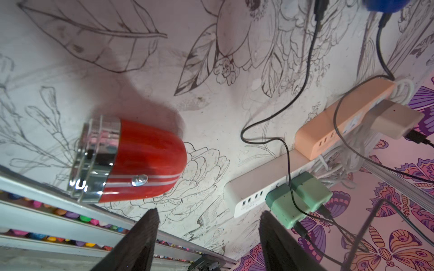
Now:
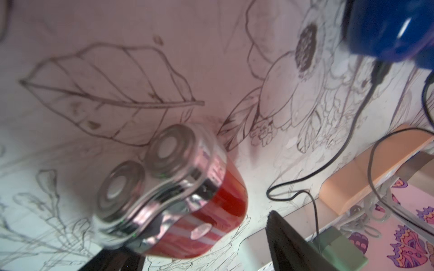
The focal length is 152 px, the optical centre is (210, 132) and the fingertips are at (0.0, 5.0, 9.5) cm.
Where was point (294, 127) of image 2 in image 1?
[255, 68]
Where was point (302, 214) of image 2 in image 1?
[279, 161]
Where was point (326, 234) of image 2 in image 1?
[299, 177]
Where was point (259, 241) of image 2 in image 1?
[241, 186]
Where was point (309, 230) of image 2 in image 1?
[283, 173]
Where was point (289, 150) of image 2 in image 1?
[255, 92]
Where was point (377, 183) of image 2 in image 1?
[344, 130]
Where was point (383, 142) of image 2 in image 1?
[351, 93]
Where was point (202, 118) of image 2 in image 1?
[167, 51]
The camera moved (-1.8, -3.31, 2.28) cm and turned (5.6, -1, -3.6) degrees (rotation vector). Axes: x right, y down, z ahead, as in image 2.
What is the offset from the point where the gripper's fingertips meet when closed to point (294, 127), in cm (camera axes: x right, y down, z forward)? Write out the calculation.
In image 1: (255, 68)
Lens distortion: small, but non-square pixels can throw off triangulation
Depth ≈ 11.4 cm
Right of the camera = (x - centre x) × depth / focal length = (294 - 210) × 11.4 / 152 = 6.3 cm
Down from the camera = (y - centre y) × depth / focal length = (127 - 132) × 11.4 / 152 = -0.4 cm
Offset = (right, down, depth) - fingertips = (6.3, -0.4, 11.4) - (0.0, 5.0, 9.5) = (6.3, -5.4, 1.9) cm
Between the fingers? no
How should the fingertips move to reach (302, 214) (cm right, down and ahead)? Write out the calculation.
In image 1: (279, 161)
Lens distortion: small, but non-square pixels can throw off triangulation
Depth ≈ 21.3 cm
Right of the camera ≈ 13.0 cm
Down from the camera ≈ 10.7 cm
Offset = (right, down, depth) - fingertips = (13.0, 10.7, 21.3) - (0.0, 5.0, 9.5) = (13.0, 5.7, 11.8) cm
Between the fingers? no
